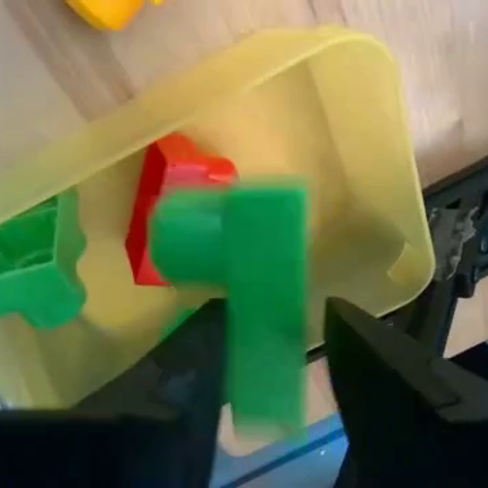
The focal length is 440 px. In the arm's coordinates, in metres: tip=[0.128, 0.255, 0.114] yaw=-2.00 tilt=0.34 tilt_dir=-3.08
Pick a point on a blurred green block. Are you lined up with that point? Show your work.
Blurred green block: pixel (250, 298)
Going straight down, the gripper lands at: (282, 318)
Error right in the picture ≈ -0.009 m
Error up in the picture ≈ 0.009 m
Picture right, in the arm's axes = (cos(yaw), sin(yaw)) = (cos(-2.00), sin(-2.00)) = (-0.416, -0.909)
Picture up, in the arm's axes = (-sin(yaw), cos(yaw)) = (0.909, -0.416)
Move = error right × picture right + error up × picture up = -0.009 × (-0.416, -0.909) + 0.009 × (0.909, -0.416) = (0.012, 0.004) m
New position = tip + move = (0.128, 0.255) + (0.012, 0.004) = (0.140, 0.259) m
Distance to move = √(0.012² + 0.004²) = 0.013 m
Lined up (within 0.02 m)? 0.013 < 0.02, so yes
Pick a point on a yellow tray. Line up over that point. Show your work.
Yellow tray: pixel (350, 149)
Going straight down, the gripper lands at: (282, 318)
Error right in the picture ≈ 0.061 m
Error up in the picture ≈ -0.012 m (as if seen from straight overhead; perspective puts the point's pixel above the landing spot)
Picture right, in the arm's axes = (cos(yaw), sin(yaw)) = (cos(-2.00), sin(-2.00)) = (-0.416, -0.909)
Picture up, in the arm's axes = (-sin(yaw), cos(yaw)) = (0.909, -0.416)
Move = error right × picture right + error up × picture up = 0.061 × (-0.416, -0.909) + (-0.012) × (0.909, -0.416) = (-0.036, -0.050) m
New position = tip + move = (0.128, 0.255) + (-0.036, -0.050) = (0.092, 0.205) m
Distance to move = √((-0.036)² + (-0.050)²) = 0.062 m
Lined up before the move (within 0.02 m)? 0.062 ≥ 0.02, so no
